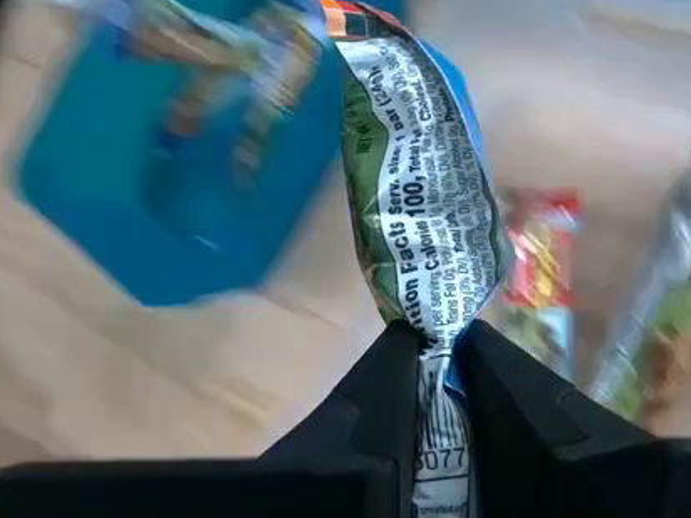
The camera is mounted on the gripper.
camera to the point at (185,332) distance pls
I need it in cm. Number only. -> 30.8
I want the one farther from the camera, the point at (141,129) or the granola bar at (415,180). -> point at (141,129)
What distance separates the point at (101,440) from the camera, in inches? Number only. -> 12.9
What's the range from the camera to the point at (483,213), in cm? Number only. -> 9.6
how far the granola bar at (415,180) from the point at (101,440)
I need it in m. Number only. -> 0.303
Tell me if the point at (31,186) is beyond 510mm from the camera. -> no
